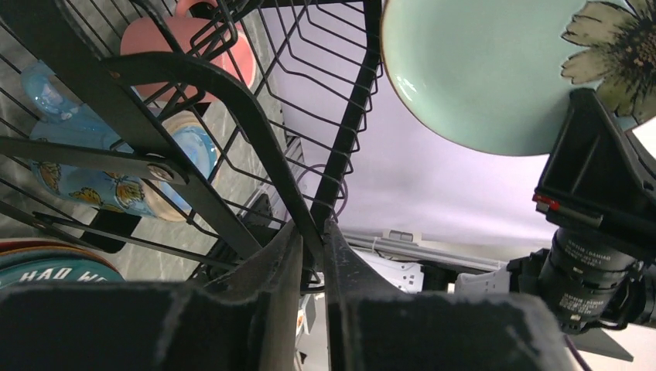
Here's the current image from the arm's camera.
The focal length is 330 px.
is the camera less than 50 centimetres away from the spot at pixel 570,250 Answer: yep
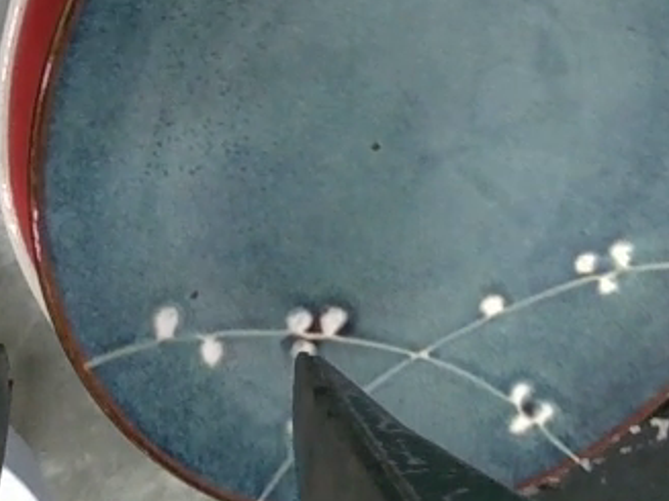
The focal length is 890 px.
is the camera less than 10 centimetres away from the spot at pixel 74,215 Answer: nope
